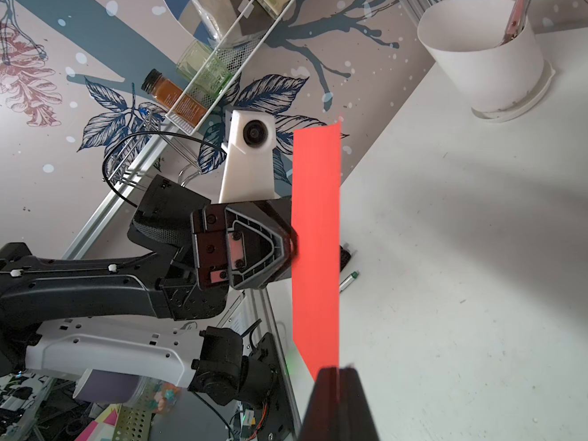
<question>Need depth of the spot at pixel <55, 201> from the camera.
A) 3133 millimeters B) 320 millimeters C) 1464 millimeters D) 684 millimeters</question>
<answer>D)</answer>
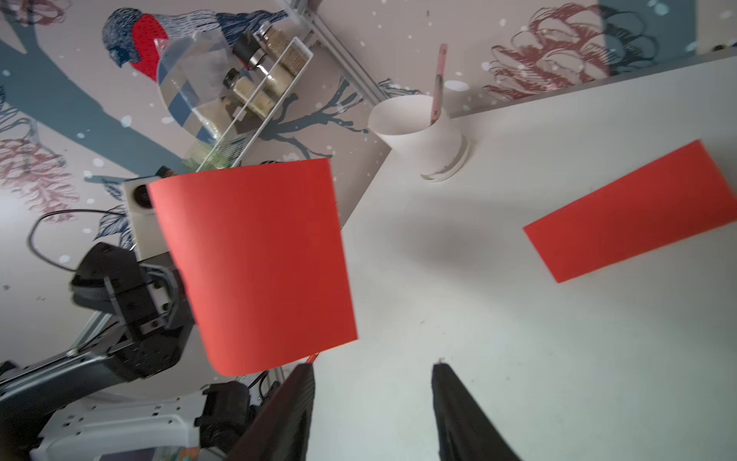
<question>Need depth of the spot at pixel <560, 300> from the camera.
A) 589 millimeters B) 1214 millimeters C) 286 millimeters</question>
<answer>C)</answer>
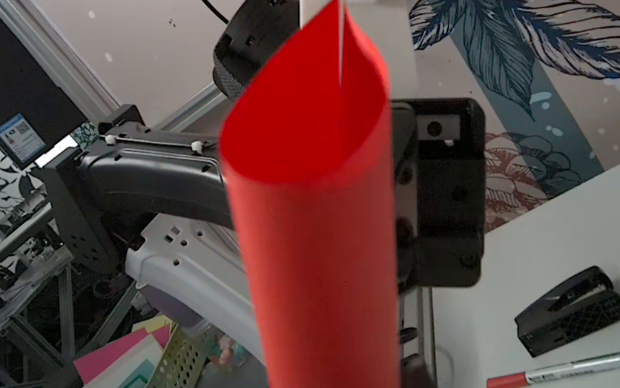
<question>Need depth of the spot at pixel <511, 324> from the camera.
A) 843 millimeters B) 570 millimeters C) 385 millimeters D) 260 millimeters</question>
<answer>B)</answer>
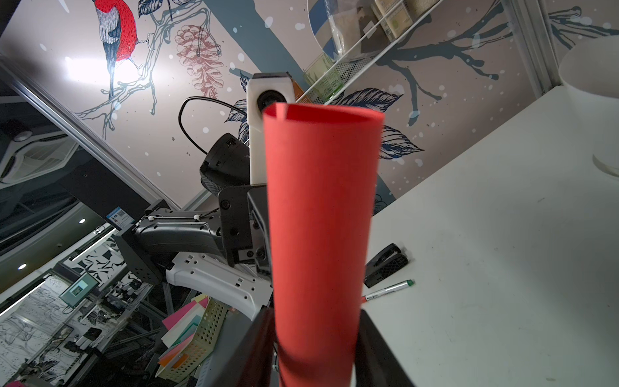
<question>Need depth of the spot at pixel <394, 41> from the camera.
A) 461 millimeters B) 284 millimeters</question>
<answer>A)</answer>
